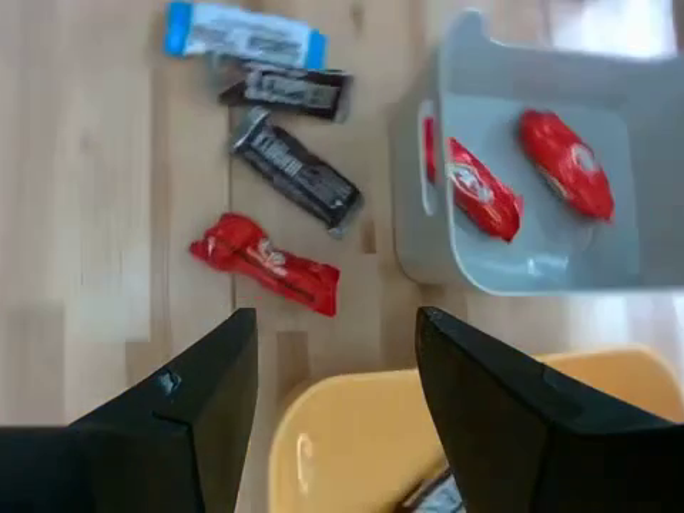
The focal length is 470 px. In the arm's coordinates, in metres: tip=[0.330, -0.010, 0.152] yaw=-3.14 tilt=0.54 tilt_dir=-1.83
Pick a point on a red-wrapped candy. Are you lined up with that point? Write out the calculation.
Red-wrapped candy: at (237, 250)
Spot straight below the gripper: (281, 330)
Offset right in the picture ≈ -0.026 m
Offset up in the picture ≈ 0.041 m
Picture right, in the arm's axes = (cos(yaw), sin(yaw)) = (cos(-3.14), sin(-3.14)) = (-1.000, -0.002)
Picture up, in the arm's axes = (-sin(yaw), cos(yaw)) = (0.002, -1.000)
Move = offset right · picture right + offset up · picture up = -0.026 · (-1.000, -0.002) + 0.041 · (0.002, -1.000) = (0.026, -0.041) m
New position = tip + move = (0.330, -0.010) + (0.026, -0.041) = (0.356, -0.051) m
Distance to move = √(0.026² + (-0.041)²) = 0.049 m
Lined up (within 0.02 m)? 0.049 ≥ 0.02, so no
